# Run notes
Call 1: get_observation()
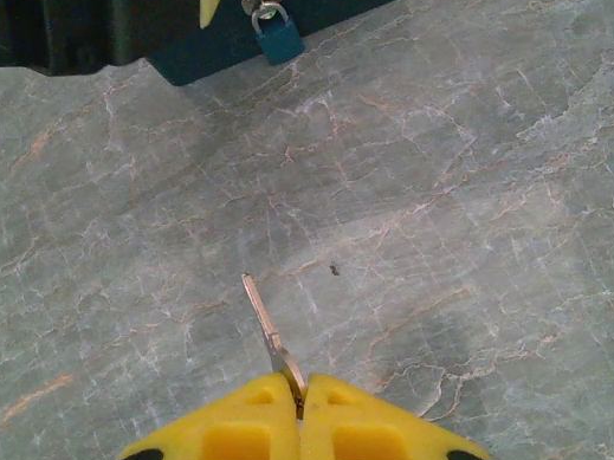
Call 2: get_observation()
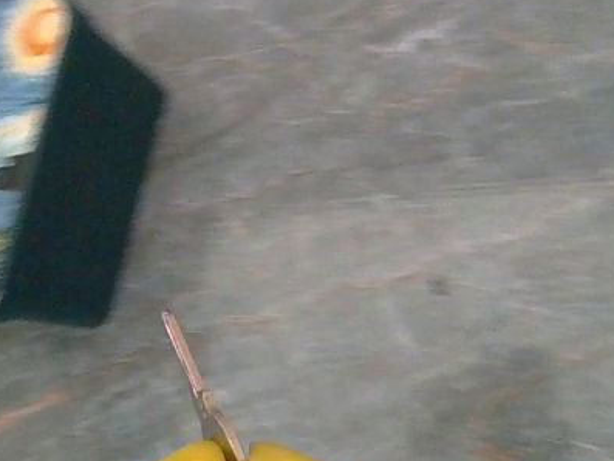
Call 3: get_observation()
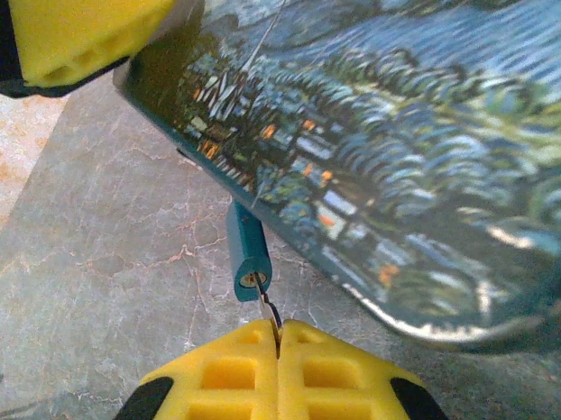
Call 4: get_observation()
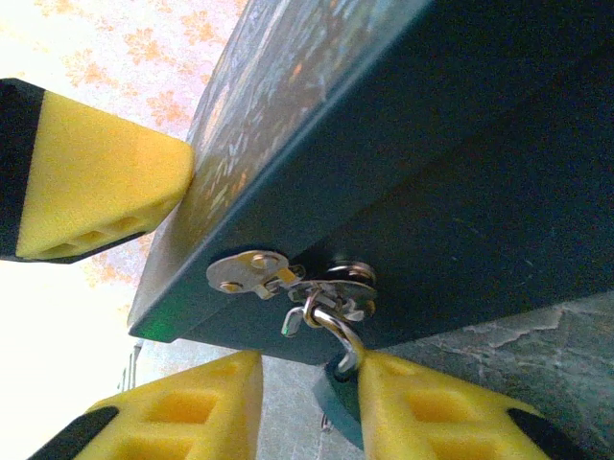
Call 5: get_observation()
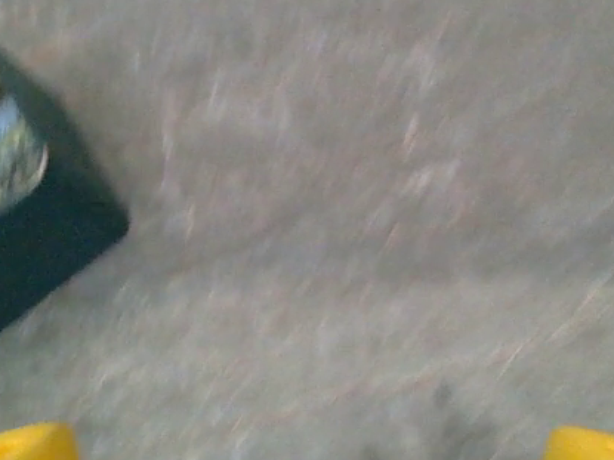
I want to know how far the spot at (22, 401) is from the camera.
11.6 inches.

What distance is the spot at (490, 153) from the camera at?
11.0 inches.

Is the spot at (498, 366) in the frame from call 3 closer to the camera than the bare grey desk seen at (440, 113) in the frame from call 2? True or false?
True.

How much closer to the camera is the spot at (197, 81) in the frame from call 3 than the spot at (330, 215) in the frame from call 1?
6.5 inches.

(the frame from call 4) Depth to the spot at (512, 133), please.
1.8 inches.

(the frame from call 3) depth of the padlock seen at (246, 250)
3.8 inches.

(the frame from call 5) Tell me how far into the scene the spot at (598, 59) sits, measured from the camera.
11.2 inches.

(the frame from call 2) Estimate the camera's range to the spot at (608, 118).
9.0 inches.

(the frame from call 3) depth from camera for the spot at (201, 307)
7.0 inches.

